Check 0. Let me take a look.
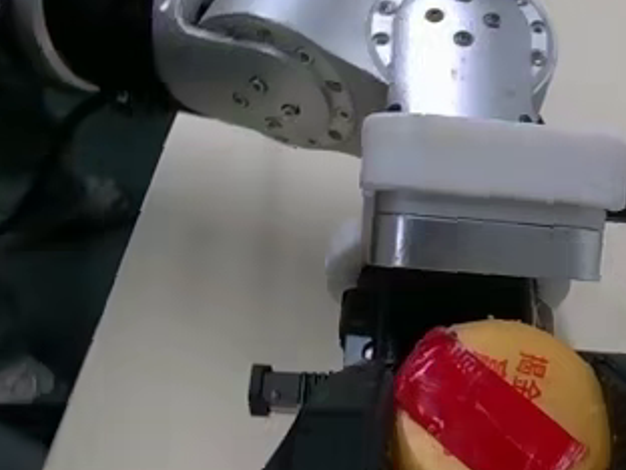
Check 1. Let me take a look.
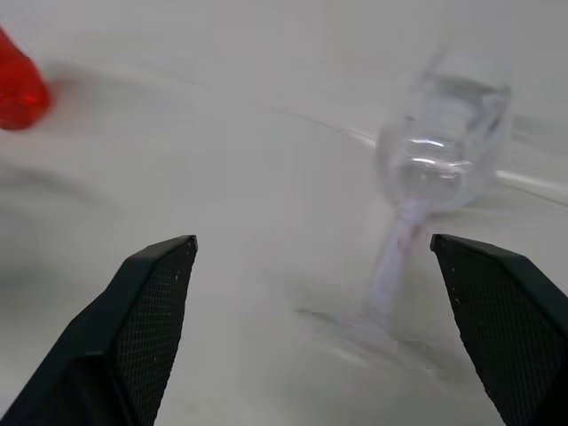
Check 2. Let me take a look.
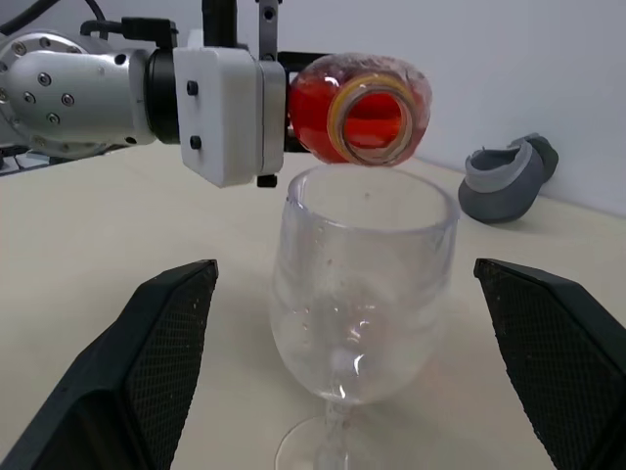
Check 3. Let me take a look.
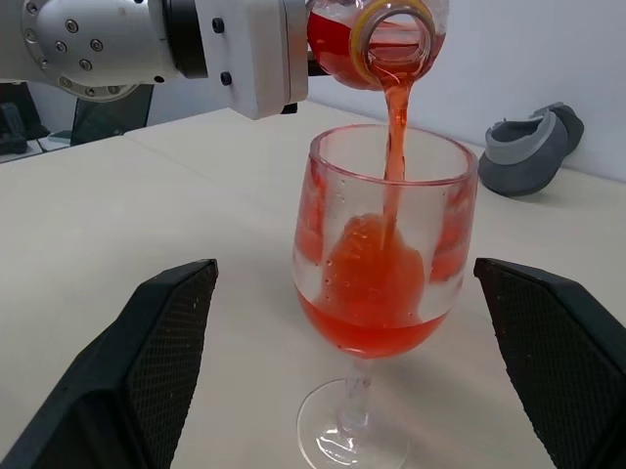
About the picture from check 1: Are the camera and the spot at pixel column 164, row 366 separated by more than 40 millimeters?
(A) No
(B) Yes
(B) Yes

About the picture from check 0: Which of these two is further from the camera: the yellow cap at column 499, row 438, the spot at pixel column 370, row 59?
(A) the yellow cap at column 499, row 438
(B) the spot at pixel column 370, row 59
(B) the spot at pixel column 370, row 59

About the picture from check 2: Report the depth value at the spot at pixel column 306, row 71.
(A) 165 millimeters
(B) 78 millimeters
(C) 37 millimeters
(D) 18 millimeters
(A) 165 millimeters

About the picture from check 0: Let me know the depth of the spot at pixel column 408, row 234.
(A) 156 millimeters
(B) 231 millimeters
(A) 156 millimeters

